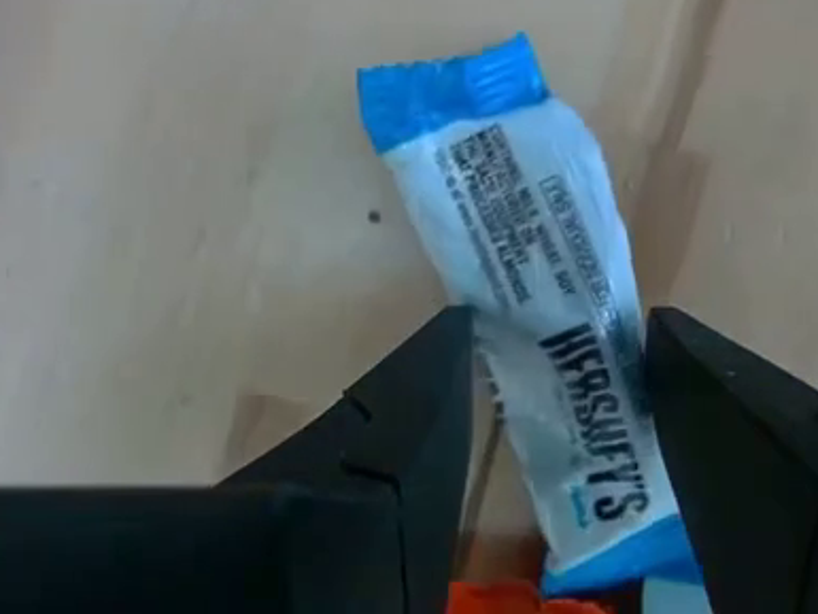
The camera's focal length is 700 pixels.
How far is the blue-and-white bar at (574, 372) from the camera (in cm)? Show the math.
Physical span: about 8.7 cm
Endpoints: (451, 59), (655, 576)
Span in pixels = sqrt((655 - 451)^2 + (576 - 59)^2) = 556 px
Distance from the camera = focal length * physical span / span in pixels = 700 * 8.7 / 556 = 11.0 cm
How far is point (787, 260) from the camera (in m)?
0.123
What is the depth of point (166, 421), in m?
0.119
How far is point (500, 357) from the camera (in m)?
0.107
